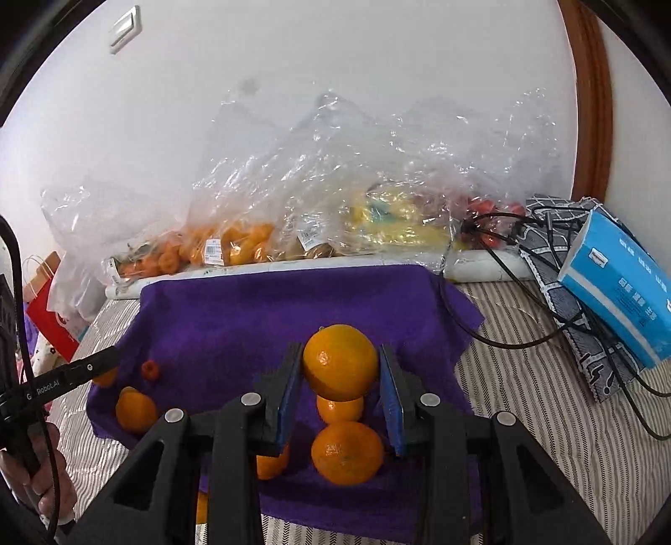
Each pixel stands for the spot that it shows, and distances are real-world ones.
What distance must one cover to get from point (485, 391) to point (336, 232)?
209 mm

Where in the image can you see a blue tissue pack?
(620, 281)

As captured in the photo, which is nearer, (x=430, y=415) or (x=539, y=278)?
(x=430, y=415)

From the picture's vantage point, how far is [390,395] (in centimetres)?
8.7

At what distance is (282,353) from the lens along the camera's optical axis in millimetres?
221

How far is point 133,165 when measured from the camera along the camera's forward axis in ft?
1.111

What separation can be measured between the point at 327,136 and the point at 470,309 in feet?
0.836

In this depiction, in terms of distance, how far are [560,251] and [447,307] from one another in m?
0.157

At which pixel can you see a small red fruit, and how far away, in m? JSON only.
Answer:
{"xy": [150, 369], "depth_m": 0.204}

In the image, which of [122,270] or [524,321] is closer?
[524,321]

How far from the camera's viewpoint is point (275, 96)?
0.938ft

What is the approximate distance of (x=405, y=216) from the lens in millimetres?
244

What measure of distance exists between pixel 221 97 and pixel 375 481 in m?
0.475

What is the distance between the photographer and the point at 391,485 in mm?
121

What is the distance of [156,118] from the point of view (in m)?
0.288

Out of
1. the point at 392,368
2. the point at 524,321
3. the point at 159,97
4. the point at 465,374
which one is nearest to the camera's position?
the point at 392,368

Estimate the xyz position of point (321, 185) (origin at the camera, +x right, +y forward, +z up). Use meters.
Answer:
(-0.023, 0.299, 0.120)

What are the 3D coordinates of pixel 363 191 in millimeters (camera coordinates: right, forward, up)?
(27, 281, 106)

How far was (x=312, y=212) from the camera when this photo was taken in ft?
0.947
